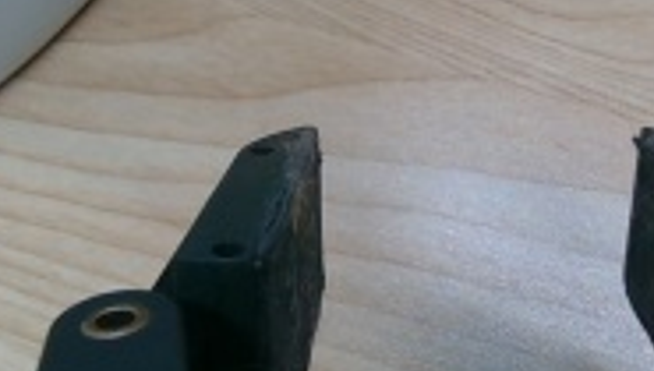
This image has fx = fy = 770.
depth to pixel (440,157): 14.9 centimetres
pixel (107,234) distance to camera: 15.4 centimetres
pixel (436,273) range from camera: 13.6 centimetres
pixel (93,136) range from camera: 16.6 centimetres
nearer the camera, pixel (228,340) or pixel (496,337): Pixel (228,340)
pixel (496,337) → pixel (440,157) length: 3.8 centimetres
